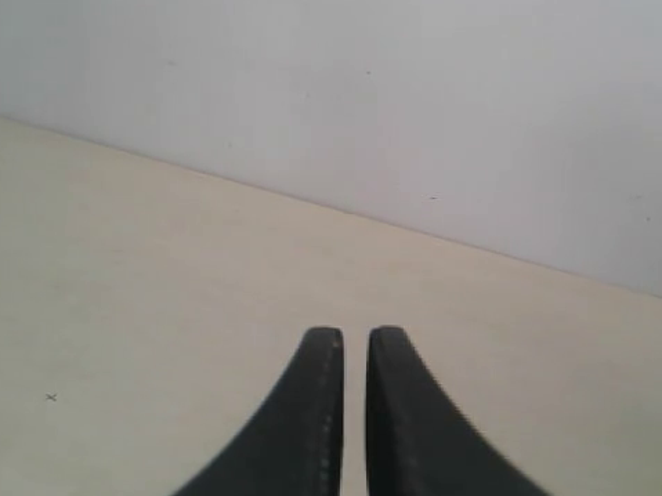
How far away does the spot at (105, 228) sit from the point where this was shot? Tell me briefly. Answer: Looks like 66.9 cm.
Taking depth into account, what's the distance between the spot at (393, 388) and the spot at (89, 71)? Tell me briefly. Answer: About 77.8 cm apart.
What is the Euclidean distance between the spot at (68, 100) and the spot at (105, 228)? Tell me briefly. Answer: It comes to 23.3 cm.
Length of the straight line joining the spot at (76, 469) and the spot at (24, 192)? Tell me briefly. Answer: I'd say 37.3 cm.
how far behind the spot at (76, 469), depth-wise, is the spot at (89, 71)? Tell me briefly. Answer: by 35.2 cm
The spot at (228, 174) and the spot at (393, 388): which one is nearer to the camera? Tell me briefly. Answer: The nearer one is the spot at (393, 388).
Give me the depth of the spot at (24, 192). Tell me briefly. Answer: Roughly 70.9 cm from the viewpoint.
